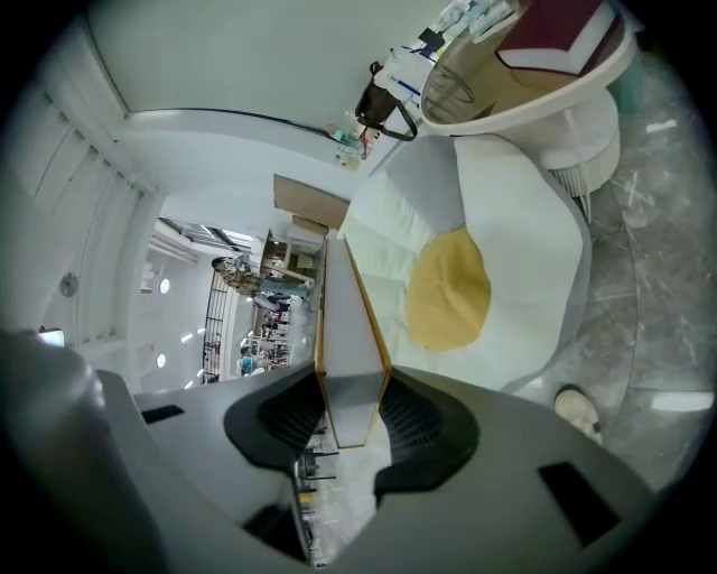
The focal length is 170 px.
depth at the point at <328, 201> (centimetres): 190
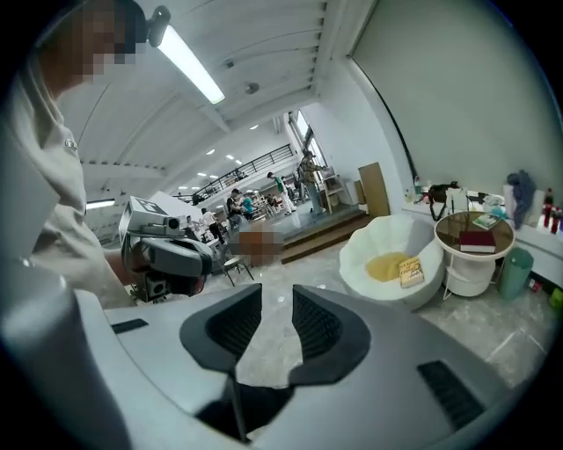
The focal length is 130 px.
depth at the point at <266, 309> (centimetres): 141
